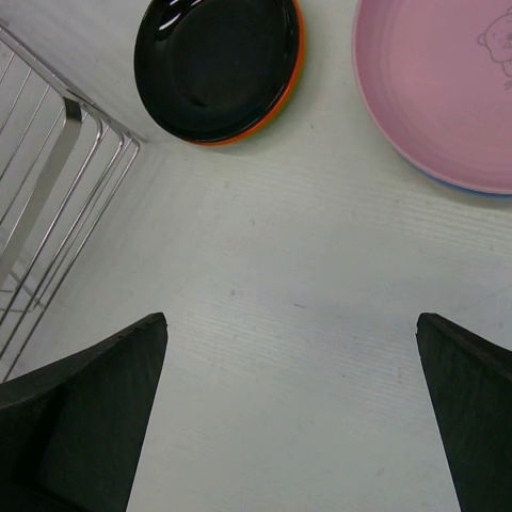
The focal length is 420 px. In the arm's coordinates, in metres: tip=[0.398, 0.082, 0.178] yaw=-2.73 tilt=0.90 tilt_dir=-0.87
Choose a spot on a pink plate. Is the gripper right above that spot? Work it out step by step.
Pink plate: at (499, 96)
Going straight down, the gripper lands at: (376, 290)
Error right in the image: about 0.088 m
Error up in the image: about 0.132 m
Image right, in the arm's axes = (cos(yaw), sin(yaw)) = (cos(-2.73), sin(-2.73)) = (-0.916, -0.400)
Image up, in the arm's axes = (-sin(yaw), cos(yaw)) = (0.400, -0.916)
Move = error right * image right + error up * image up = 0.088 * (-0.916, -0.400) + 0.132 * (0.400, -0.916) = (-0.028, -0.156) m
Goal = tip + move = (0.398, 0.082) + (-0.028, -0.156) = (0.370, -0.074) m
Length of the move = sqrt((-0.028)^2 + (-0.156)^2) = 0.158 m
Lined up (within 0.02 m)? 0.158 >= 0.02, so no
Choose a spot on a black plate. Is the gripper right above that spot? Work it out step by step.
Black plate: at (216, 61)
Going straight down, the gripper lands at: (376, 290)
Error right in the image: about -0.127 m
Error up in the image: about 0.193 m
Image right, in the arm's axes = (cos(yaw), sin(yaw)) = (cos(-2.73), sin(-2.73)) = (-0.916, -0.400)
Image up, in the arm's axes = (-sin(yaw), cos(yaw)) = (0.400, -0.916)
Move = error right * image right + error up * image up = -0.127 * (-0.916, -0.400) + 0.193 * (0.400, -0.916) = (0.194, -0.126) m
Goal = tip + move = (0.398, 0.082) + (0.194, -0.126) = (0.592, -0.044) m
Length of the move = sqrt(0.194^2 + (-0.126)^2) = 0.231 m
Lined up (within 0.02 m)? 0.231 >= 0.02, so no
